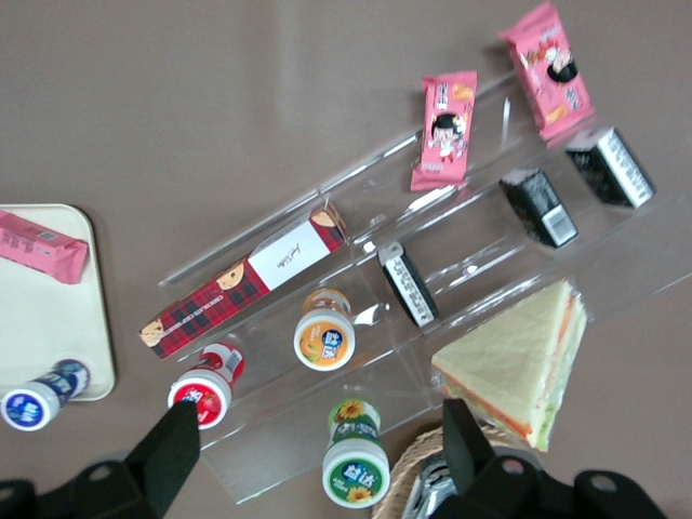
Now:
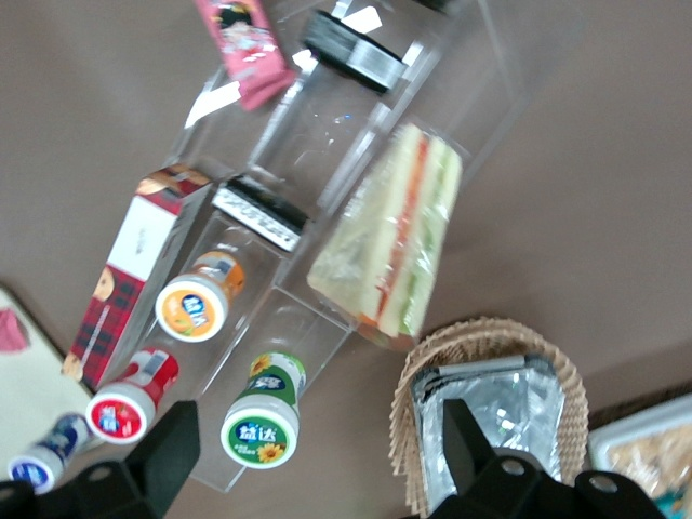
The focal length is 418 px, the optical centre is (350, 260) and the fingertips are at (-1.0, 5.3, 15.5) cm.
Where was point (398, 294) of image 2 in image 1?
[541, 415]
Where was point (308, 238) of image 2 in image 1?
[440, 325]
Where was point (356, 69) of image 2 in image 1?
[544, 223]
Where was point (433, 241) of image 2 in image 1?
[564, 382]
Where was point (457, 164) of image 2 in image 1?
[584, 324]
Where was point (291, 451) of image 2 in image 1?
[377, 499]
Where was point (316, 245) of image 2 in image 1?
[448, 335]
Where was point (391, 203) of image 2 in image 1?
[551, 341]
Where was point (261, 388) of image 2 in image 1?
[367, 435]
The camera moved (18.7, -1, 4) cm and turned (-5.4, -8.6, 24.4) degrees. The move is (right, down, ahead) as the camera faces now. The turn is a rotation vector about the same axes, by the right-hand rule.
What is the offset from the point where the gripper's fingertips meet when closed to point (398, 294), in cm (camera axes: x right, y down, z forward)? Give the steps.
In image 1: (541, 415)
Lens distortion: small
Corrected for the turn = (541, 415) rotated by (5.4, 8.6, -24.4) degrees = (660, 273)
Parallax in x = 660 - 398 = 262 px
Pixels from centre = 660 - 350 = 310 px
Depth = (focal length · move right - pixels from centre · move ahead) / parallax = (418 · 18.7 - 310 · 4) / 262 = (7816.6 - 1240) / 262 = 6576.6 / 262 = 25.1 cm
Right of the camera = (x - centre x) · depth / focal length = (398 - 350) · 25.1 / 418 = 2.9 cm
Down from the camera = (y - centre y) · depth / focal length = (294 - 260) · 25.1 / 418 = 2.0 cm
Offset = (right, down, depth) - fingertips = (2.9, 2.0, 25.1) - (-1.0, 5.3, 15.5) = (3.9, -3.3, 9.6) cm
Is that point where the fingertips would close? no
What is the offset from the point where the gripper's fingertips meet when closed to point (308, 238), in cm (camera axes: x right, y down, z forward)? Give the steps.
In image 1: (440, 325)
Lens distortion: small
Corrected for the turn = (440, 325) rotated by (5.4, 8.6, -24.4) degrees = (517, 230)
Parallax in x = 517 - 308 = 209 px
Pixels from centre = 517 - 350 = 167 px
Depth = (focal length · move right - pixels from centre · move ahead) / parallax = (418 · 18.7 - 167 · 4) / 209 = (7816.6 - 668) / 209 = 7148.6 / 209 = 34.2 cm
Right of the camera = (x - centre x) · depth / focal length = (308 - 350) · 34.2 / 418 = -3.4 cm
Down from the camera = (y - centre y) · depth / focal length = (238 - 260) · 34.2 / 418 = -1.8 cm
Offset = (right, down, depth) - fingertips = (-3.4, -1.8, 34.2) - (-1.0, 5.3, 15.5) = (-2.4, -7.1, 18.7) cm
Is that point where the fingertips would close? no
